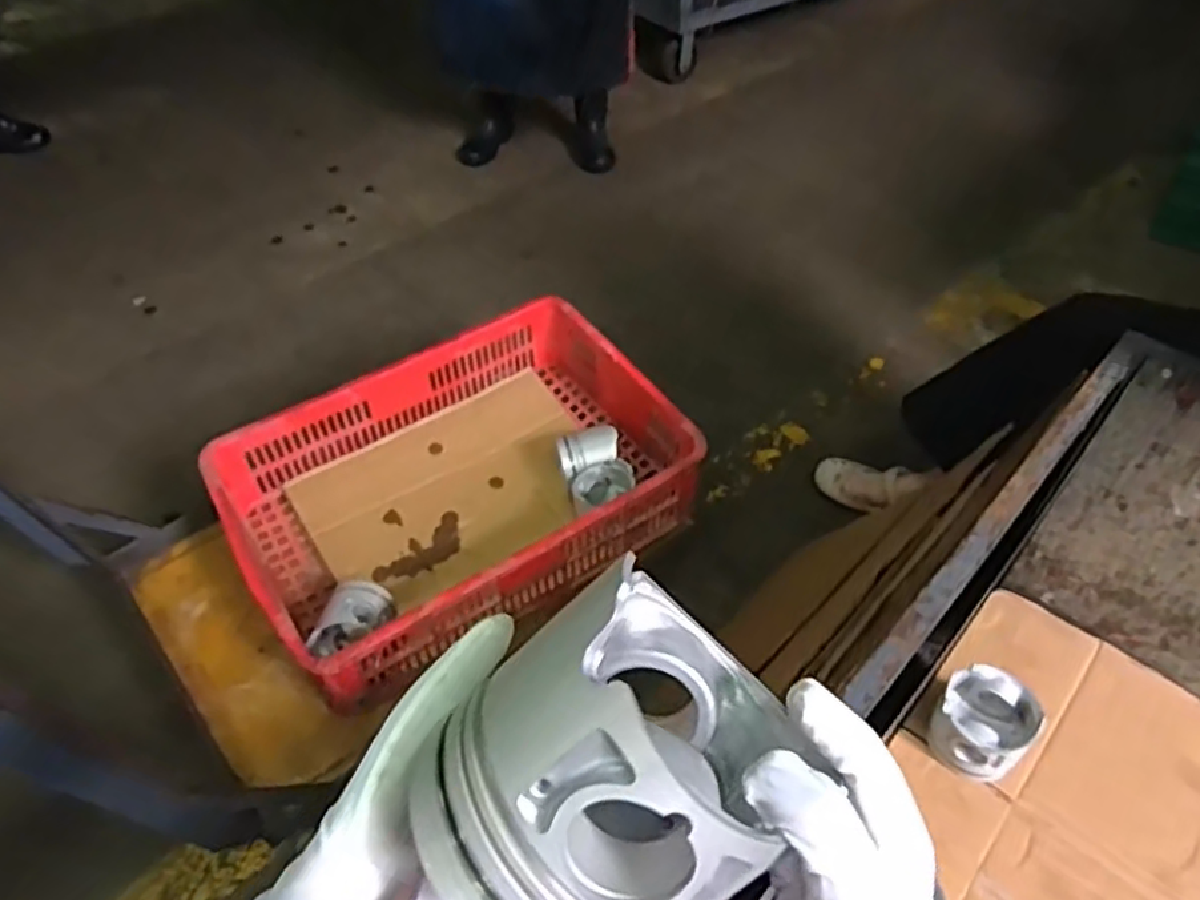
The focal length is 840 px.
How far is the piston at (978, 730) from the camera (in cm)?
87.4
